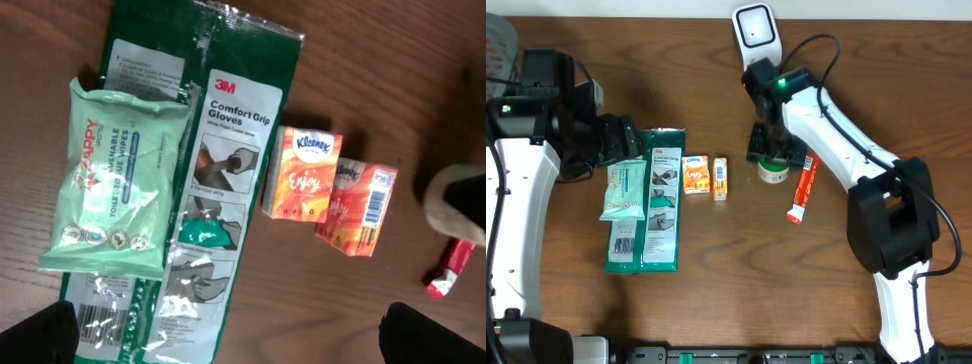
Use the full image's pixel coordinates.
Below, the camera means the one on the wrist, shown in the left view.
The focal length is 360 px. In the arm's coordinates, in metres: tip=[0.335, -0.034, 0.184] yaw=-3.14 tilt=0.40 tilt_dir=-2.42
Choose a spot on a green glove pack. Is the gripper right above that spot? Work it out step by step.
Green glove pack: pixel (201, 164)
Going straight down, the gripper lands at: (155, 201)
Gap right in the image ≈ 0.036 m
Gap up in the image ≈ 0.023 m
Image right, in the arm's axes = (cos(yaw), sin(yaw)) = (cos(-3.14), sin(-3.14)) = (-1.000, -0.002)
Image up, in the arm's axes = (-sin(yaw), cos(yaw)) = (0.002, -1.000)
Move = gap right × image right + gap up × image up = 0.036 × (-1.000, -0.002) + 0.023 × (0.002, -1.000) = (-0.036, -0.023) m
Target = tip + move = (0.335, -0.034) + (-0.036, -0.023) = (0.299, -0.057) m
Length of the move = √((-0.036)² + (-0.023)²) = 0.043 m
Lined up (within 0.02 m)? 0.043 ≥ 0.02, so no
